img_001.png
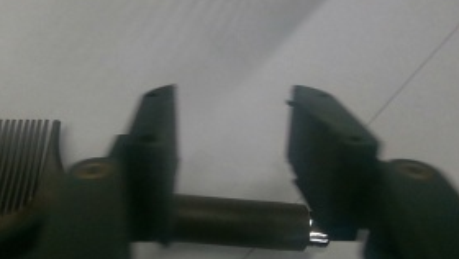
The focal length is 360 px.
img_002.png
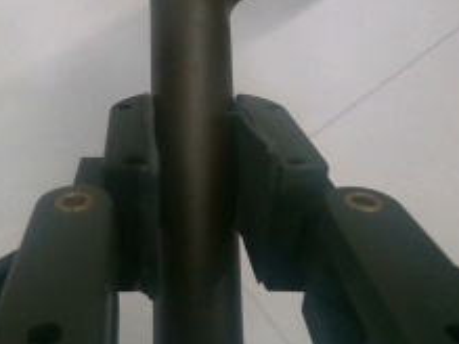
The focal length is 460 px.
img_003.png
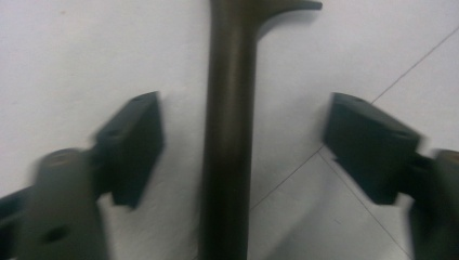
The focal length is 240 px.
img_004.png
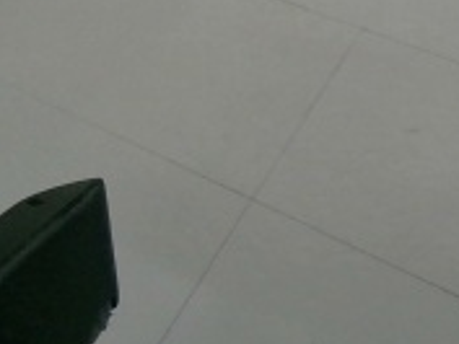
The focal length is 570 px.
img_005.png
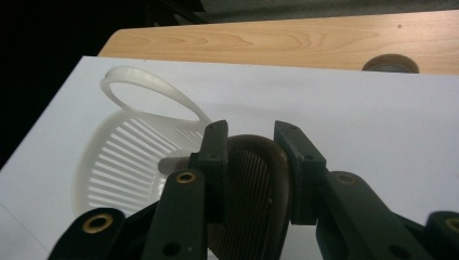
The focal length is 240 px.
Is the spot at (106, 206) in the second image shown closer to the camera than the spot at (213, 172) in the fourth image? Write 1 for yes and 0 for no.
1
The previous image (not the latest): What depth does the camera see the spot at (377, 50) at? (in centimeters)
23.4 centimetres
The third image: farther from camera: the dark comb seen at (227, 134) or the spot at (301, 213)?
the spot at (301, 213)
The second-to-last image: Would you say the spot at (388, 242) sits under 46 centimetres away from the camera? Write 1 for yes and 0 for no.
1
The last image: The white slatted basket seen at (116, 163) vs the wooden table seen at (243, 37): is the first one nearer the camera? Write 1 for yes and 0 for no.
1
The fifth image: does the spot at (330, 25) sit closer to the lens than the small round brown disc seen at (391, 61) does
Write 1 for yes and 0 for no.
0
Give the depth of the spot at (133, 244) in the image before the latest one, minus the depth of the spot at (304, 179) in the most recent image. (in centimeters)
13.8 centimetres
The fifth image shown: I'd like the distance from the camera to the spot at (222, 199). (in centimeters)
7.8 centimetres
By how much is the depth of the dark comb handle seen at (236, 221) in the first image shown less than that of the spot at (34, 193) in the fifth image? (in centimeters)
21.7 centimetres
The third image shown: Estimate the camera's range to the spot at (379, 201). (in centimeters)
6.9 centimetres
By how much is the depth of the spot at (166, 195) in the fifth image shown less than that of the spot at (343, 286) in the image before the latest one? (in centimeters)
12.6 centimetres
